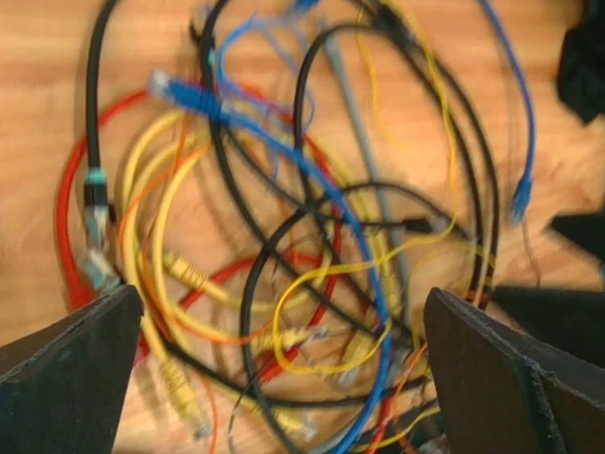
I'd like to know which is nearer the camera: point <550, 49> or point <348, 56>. point <348, 56>
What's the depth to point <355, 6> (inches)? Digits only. 16.6
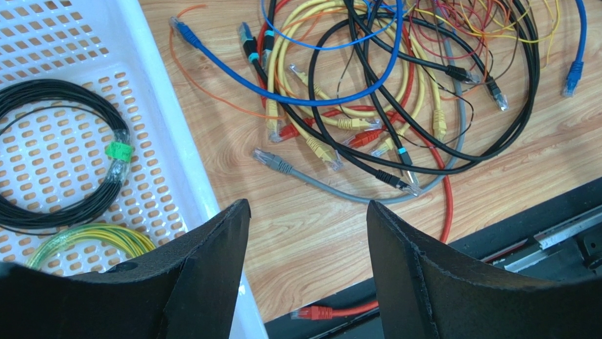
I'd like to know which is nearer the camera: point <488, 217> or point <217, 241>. point <217, 241>
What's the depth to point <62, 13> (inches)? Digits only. 10.5
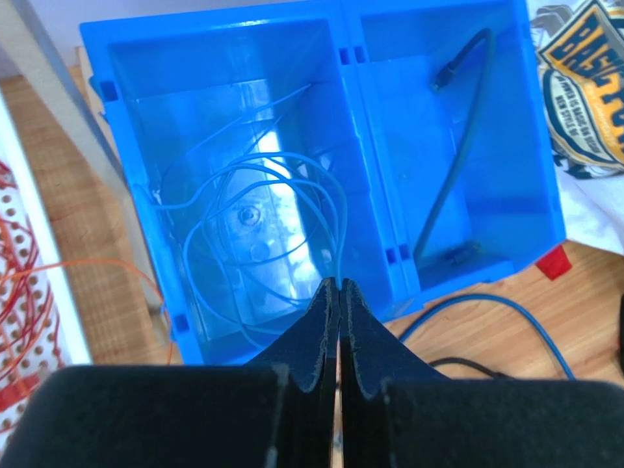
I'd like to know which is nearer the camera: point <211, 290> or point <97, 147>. point <97, 147>
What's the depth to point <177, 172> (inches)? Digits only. 13.8
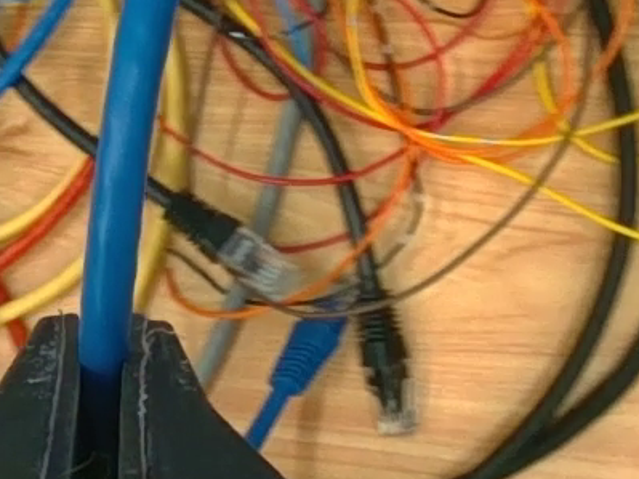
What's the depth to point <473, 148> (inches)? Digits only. 13.1
